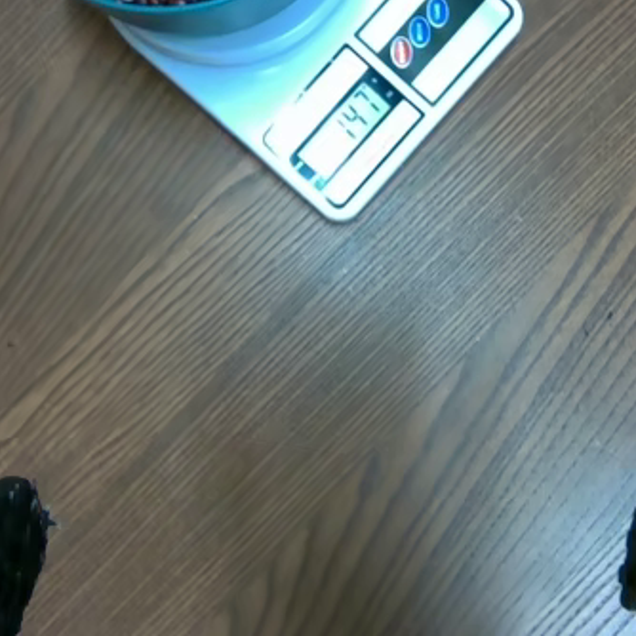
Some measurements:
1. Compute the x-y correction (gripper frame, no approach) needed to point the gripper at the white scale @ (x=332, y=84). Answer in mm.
left 7 mm / up 29 mm
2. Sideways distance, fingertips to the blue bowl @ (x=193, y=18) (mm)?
left 64 mm
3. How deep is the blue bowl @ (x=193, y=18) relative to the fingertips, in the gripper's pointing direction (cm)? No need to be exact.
22 cm
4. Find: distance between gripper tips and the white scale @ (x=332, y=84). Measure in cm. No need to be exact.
27 cm
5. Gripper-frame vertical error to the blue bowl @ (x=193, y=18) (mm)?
up 63 mm
